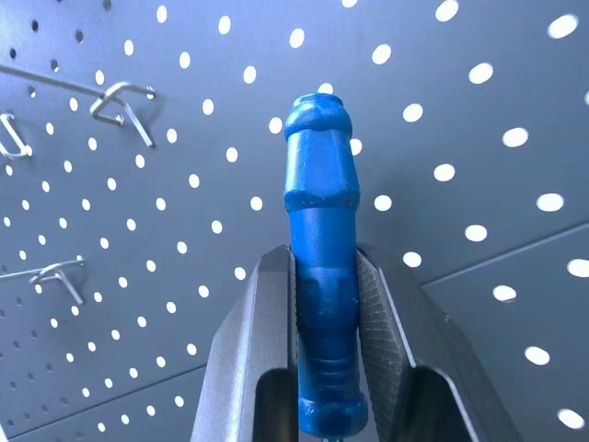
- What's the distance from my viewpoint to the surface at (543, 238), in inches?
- Maybe 4.8 inches.
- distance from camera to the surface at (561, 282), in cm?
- 12.0 centimetres from the camera.
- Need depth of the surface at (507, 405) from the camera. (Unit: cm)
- Close to 13.2 centimetres.
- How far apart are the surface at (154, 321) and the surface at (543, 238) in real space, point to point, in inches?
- Looks like 7.1 inches.
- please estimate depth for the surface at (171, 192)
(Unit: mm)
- Estimated at 177 millimetres.
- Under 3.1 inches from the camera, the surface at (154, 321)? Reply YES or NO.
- NO
